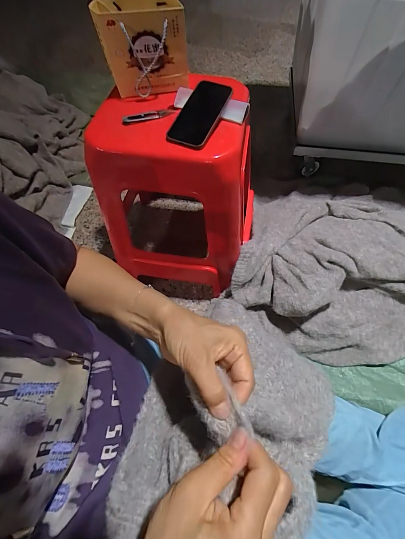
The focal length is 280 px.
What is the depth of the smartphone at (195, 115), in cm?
54.1
